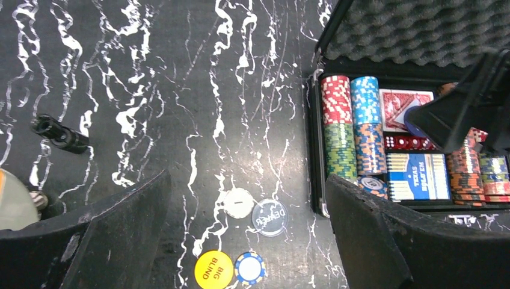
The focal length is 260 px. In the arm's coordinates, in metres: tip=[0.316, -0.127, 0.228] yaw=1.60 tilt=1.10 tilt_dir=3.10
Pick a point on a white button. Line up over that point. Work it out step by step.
White button: pixel (238, 202)
Spot straight below the gripper: (225, 193)
Offset right in the picture: about 0.018 m
Offset up in the picture: about -0.013 m
Picture right, in the arm's axes = (cos(yaw), sin(yaw)) = (cos(1.60), sin(1.60)) = (-0.029, 1.000)
Picture up, in the arm's axes = (-sin(yaw), cos(yaw)) = (-1.000, -0.029)
Move = offset right * picture right + offset up * picture up = 0.018 * (-0.029, 1.000) + (-0.013) * (-1.000, -0.029) = (0.012, 0.018) m
Target = tip + move = (0.316, -0.127) + (0.012, 0.018) = (0.328, -0.109) m
Length of the move = sqrt(0.012^2 + 0.018^2) = 0.022 m
Lined up before the move (within 0.02 m)? 0.022 >= 0.02, so no
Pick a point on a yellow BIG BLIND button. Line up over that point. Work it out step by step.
Yellow BIG BLIND button: pixel (213, 268)
Spot straight below the gripper: (225, 193)
Offset right in the picture: about -0.013 m
Offset up in the picture: about -0.096 m
Picture right, in the arm's axes = (cos(yaw), sin(yaw)) = (cos(1.60), sin(1.60)) = (-0.029, 1.000)
Picture up, in the arm's axes = (-sin(yaw), cos(yaw)) = (-1.000, -0.029)
Move = offset right * picture right + offset up * picture up = -0.013 * (-0.029, 1.000) + (-0.096) * (-1.000, -0.029) = (0.096, -0.010) m
Target = tip + move = (0.316, -0.127) + (0.096, -0.010) = (0.412, -0.137) m
Length of the move = sqrt(0.096^2 + (-0.010)^2) = 0.097 m
Lined up before the move (within 0.02 m)? 0.097 >= 0.02, so no
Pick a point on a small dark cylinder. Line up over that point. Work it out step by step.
Small dark cylinder: pixel (59, 133)
Spot straight below the gripper: (225, 193)
Offset right in the picture: about -0.193 m
Offset up in the picture: about 0.062 m
Picture right, in the arm's axes = (cos(yaw), sin(yaw)) = (cos(1.60), sin(1.60)) = (-0.029, 1.000)
Picture up, in the arm's axes = (-sin(yaw), cos(yaw)) = (-1.000, -0.029)
Move = offset right * picture right + offset up * picture up = -0.193 * (-0.029, 1.000) + 0.062 * (-1.000, -0.029) = (-0.056, -0.195) m
Target = tip + move = (0.316, -0.127) + (-0.056, -0.195) = (0.260, -0.322) m
Length of the move = sqrt((-0.056)^2 + (-0.195)^2) = 0.203 m
Lined up before the move (within 0.02 m)? 0.203 >= 0.02, so no
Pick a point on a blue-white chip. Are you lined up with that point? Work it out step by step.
Blue-white chip: pixel (250, 268)
Spot straight below the gripper: (225, 193)
Offset right in the picture: about 0.035 m
Offset up in the picture: about -0.097 m
Picture right, in the arm's axes = (cos(yaw), sin(yaw)) = (cos(1.60), sin(1.60)) = (-0.029, 1.000)
Picture up, in the arm's axes = (-sin(yaw), cos(yaw)) = (-1.000, -0.029)
Move = offset right * picture right + offset up * picture up = 0.035 * (-0.029, 1.000) + (-0.097) * (-1.000, -0.029) = (0.096, 0.038) m
Target = tip + move = (0.316, -0.127) + (0.096, 0.038) = (0.412, -0.089) m
Length of the move = sqrt(0.096^2 + 0.038^2) = 0.103 m
Lined up (within 0.02 m)? 0.103 >= 0.02, so no
